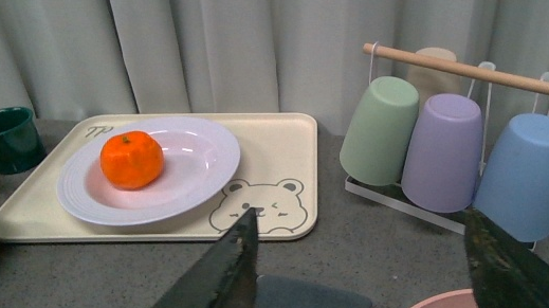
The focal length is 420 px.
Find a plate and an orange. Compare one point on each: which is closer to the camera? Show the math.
Plate: at (202, 150), depth ≈ 60.5 cm
Orange: at (131, 156), depth ≈ 51.4 cm
Compare the depths: 51.4 < 60.5
Closer to the camera: orange
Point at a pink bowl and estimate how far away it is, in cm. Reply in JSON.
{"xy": [458, 304], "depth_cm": 29.9}
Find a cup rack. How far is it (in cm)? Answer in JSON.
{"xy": [389, 197], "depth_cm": 51.2}
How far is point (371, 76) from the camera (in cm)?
54.0
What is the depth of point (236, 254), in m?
0.082
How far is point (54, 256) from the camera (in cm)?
45.5
